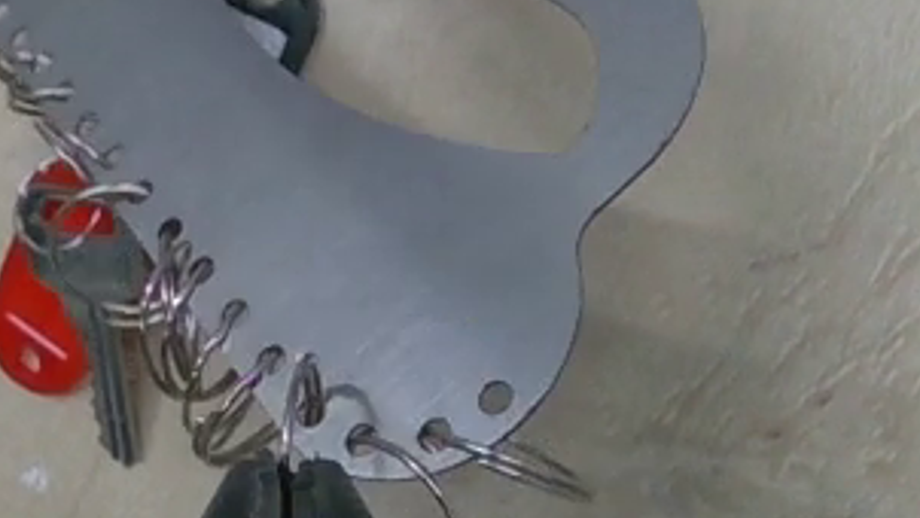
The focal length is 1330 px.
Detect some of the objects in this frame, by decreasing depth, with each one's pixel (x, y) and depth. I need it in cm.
- metal key ring: [525, 464]; 21.6 cm
- silver key: [95, 275]; 21.6 cm

